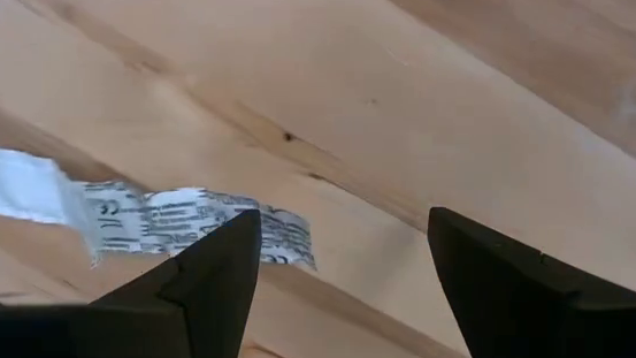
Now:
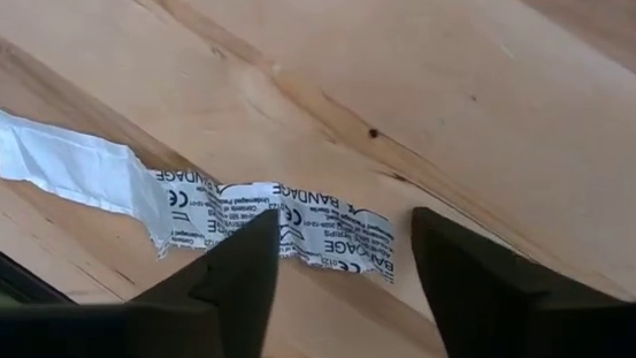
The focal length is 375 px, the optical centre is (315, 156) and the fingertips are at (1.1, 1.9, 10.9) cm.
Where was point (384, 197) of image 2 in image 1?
[303, 196]
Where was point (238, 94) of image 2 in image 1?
[155, 105]
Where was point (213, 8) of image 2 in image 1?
[121, 22]
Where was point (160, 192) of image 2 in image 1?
[90, 202]
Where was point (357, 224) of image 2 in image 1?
[277, 222]
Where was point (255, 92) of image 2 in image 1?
[171, 102]
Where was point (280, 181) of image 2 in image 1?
[205, 185]
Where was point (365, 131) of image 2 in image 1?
[280, 135]
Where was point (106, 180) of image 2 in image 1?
[34, 193]
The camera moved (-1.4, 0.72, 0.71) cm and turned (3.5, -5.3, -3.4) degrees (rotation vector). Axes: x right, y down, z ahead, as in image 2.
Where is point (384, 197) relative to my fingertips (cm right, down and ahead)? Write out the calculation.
In image 1: (303, 196)
Lens distortion: small
Without the rotation = (303, 196) rotated by (-3.5, 5.3, 3.4) degrees = (335, 220)
Disparity in x = 335 - 384 = -49 px
Pixels from centre = 335 - 315 = 20 px
Depth = (focal length * move right - pixels from centre * move ahead) / disparity = (375 * (-1.4) - 20 * 0.71) / (-49) = (-525 - 14.2) / (-49) = -539.2 / (-49) = 11.0 cm
Right of the camera = (x - centre x) * depth / focal length = (384 - 315) * 11.0 / 375 = 2.0 cm
Down from the camera = (y - centre y) * depth / focal length = (197 - 156) * 11.0 / 375 = 1.2 cm
Offset = (right, down, depth) - fingertips = (2.0, 1.2, 11.0) - (1.1, 1.9, 10.9) = (0.9, -0.7, 0.1) cm
Would the fingertips close on that exact spot? yes
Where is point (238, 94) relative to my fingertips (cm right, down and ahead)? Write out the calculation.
In image 1: (155, 105)
Lens distortion: small
Without the rotation = (155, 105) rotated by (-3.5, 5.3, 3.4) degrees = (198, 121)
Disparity in x = 198 - 238 = -40 px
Pixels from centre = 198 - 315 = -117 px
Depth = (focal length * move right - pixels from centre * move ahead) / disparity = (375 * (-1.4) - (-117) * 0.71) / (-40) = (-525 - (-83.07)) / (-40) = -441.93 / (-40) = 11.0 cm
Right of the camera = (x - centre x) * depth / focal length = (238 - 315) * 11.0 / 375 = -2.3 cm
Down from the camera = (y - centre y) * depth / focal length = (94 - 156) * 11.0 / 375 = -1.8 cm
Offset = (right, down, depth) - fingertips = (-2.3, -1.8, 11.0) - (1.1, 1.9, 10.9) = (-3.4, -3.7, 0.1) cm
Would the fingertips close on that exact spot? no
